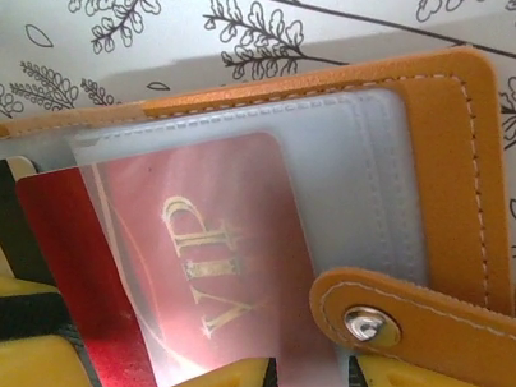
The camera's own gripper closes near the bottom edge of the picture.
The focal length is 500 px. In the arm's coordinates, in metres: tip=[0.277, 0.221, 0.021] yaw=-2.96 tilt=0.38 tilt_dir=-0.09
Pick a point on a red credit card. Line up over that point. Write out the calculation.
Red credit card: pixel (213, 253)
Going straight down, the gripper lands at: (315, 375)
Error right in the image ≈ -0.019 m
Error up in the image ≈ 0.025 m
Image right, in the arm's axes = (cos(yaw), sin(yaw)) = (cos(-2.96), sin(-2.96)) = (-0.984, -0.181)
Image up, in the arm's axes = (-sin(yaw), cos(yaw)) = (0.181, -0.984)
Move = error right * image right + error up * image up = -0.019 * (-0.984, -0.181) + 0.025 * (0.181, -0.984) = (0.023, -0.021) m
Target = tip + move = (0.277, 0.221) + (0.023, -0.021) = (0.300, 0.200) m
Length of the move = sqrt(0.023^2 + (-0.021)^2) = 0.031 m
Lined up before the move (within 0.02 m)? 0.031 >= 0.02, so no
